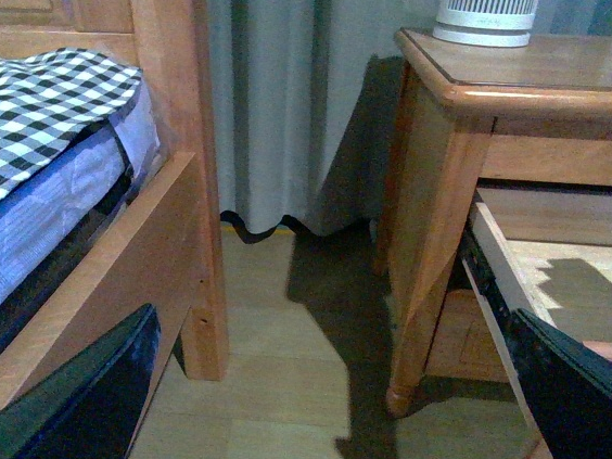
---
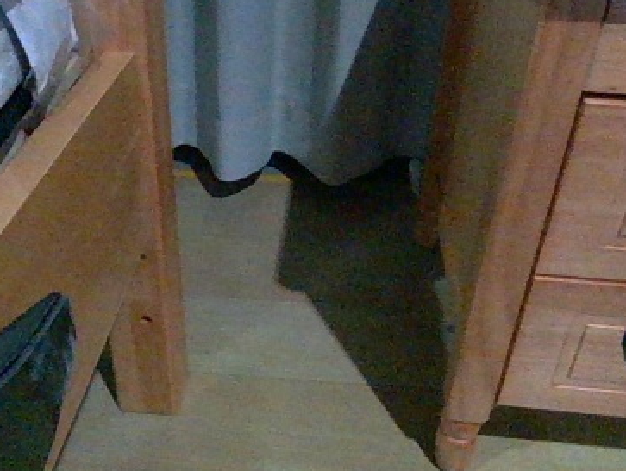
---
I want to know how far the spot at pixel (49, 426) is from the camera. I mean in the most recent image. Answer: Approx. 9.4 centimeters
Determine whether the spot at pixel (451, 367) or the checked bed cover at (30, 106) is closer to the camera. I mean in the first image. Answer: The checked bed cover at (30, 106)
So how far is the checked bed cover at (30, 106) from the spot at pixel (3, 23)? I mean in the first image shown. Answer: Approx. 20.8 centimeters
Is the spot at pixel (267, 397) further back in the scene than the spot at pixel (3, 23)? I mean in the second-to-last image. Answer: Yes
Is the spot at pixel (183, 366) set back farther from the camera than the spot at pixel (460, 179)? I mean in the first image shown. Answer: Yes
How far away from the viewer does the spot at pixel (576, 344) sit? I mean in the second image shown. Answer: Approx. 56.1 centimeters
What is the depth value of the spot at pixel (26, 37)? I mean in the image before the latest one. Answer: Approx. 43.3 centimeters
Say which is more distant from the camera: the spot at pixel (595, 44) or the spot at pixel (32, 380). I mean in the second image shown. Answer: The spot at pixel (595, 44)
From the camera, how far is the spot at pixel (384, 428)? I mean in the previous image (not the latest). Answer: Approx. 63.0 centimeters
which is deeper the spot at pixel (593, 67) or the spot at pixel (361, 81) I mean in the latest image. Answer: The spot at pixel (361, 81)
